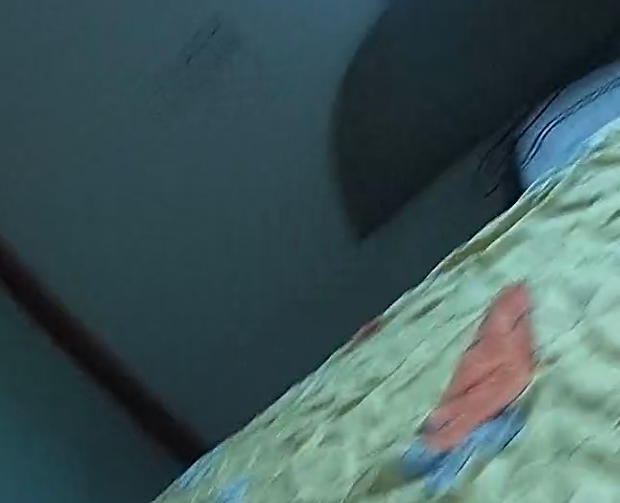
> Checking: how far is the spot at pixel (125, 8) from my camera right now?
That's 1551 millimeters.
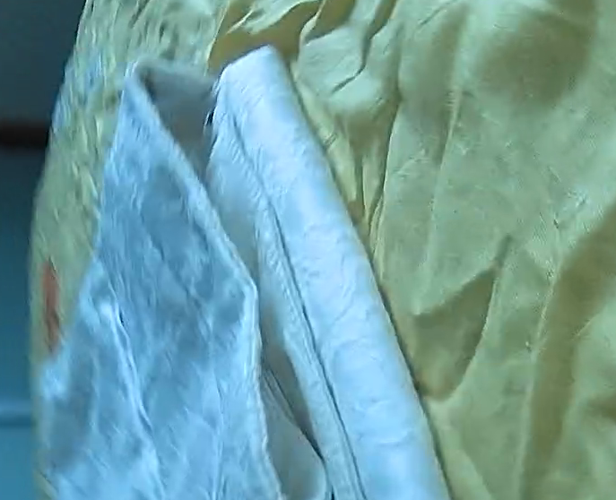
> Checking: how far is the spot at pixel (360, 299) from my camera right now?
That's 161 millimeters.
